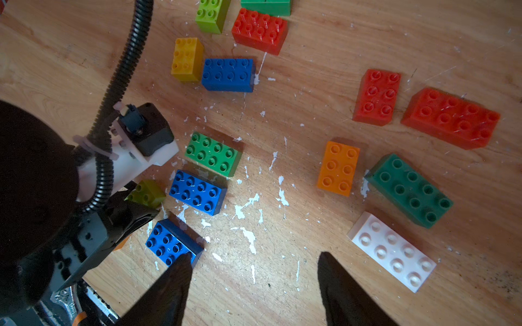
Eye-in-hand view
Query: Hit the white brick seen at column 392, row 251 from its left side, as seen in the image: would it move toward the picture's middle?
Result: no
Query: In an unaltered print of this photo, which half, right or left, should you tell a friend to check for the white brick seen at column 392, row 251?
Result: right
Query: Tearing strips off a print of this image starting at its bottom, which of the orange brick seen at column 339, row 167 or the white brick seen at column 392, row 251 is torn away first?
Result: the white brick
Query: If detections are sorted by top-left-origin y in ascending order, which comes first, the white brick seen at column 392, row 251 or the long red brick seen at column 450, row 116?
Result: the long red brick
